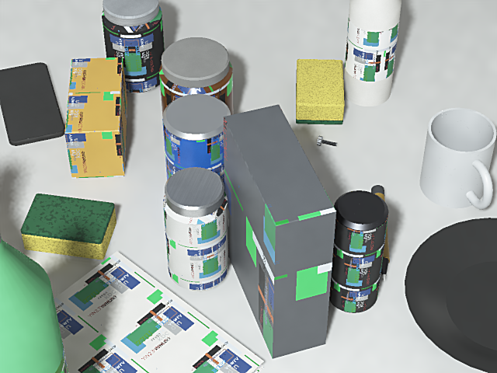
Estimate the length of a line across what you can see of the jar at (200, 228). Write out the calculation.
Real size ≈ 6.2 cm
Edge pixels: (165, 229), (226, 228)
Size in pixels = √((226 − 165)² + (229 − 228)²) = 61 px
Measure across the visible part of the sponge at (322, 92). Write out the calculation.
Real size ≈ 5.7 cm
Edge pixels: (296, 92), (343, 92)
Size in pixels = 343 − 296 = 47 px
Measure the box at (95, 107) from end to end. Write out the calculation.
Real size ≈ 14.6 cm
Edge pixels: (95, 58), (95, 176)
Size in pixels = 176 − 58 = 118 px
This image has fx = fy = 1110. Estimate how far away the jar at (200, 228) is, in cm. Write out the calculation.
Depth = focal length × real size ÷ size in pixels = 1110 × 6.2 ÷ 61 = 112.8 cm
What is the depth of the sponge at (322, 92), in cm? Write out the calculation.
Depth = focal length × real size ÷ size in pixels = 1110 × 5.7 ÷ 47 = 134.6 cm
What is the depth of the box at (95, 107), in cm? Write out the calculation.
Depth = focal length × real size ÷ size in pixels = 1110 × 14.6 ÷ 118 = 137.3 cm
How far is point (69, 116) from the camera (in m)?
1.25
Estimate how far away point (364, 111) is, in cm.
136.9
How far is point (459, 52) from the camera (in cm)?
145.0
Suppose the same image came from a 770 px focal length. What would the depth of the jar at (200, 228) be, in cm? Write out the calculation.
Depth = focal length × real size ÷ size in pixels = 770 × 6.2 ÷ 61 = 78.3 cm
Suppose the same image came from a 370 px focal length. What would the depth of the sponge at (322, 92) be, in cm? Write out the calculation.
Depth = focal length × real size ÷ size in pixels = 370 × 5.7 ÷ 47 = 44.9 cm
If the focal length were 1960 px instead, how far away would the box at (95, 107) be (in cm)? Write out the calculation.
Depth = focal length × real size ÷ size in pixels = 1960 × 14.6 ÷ 118 = 242.5 cm
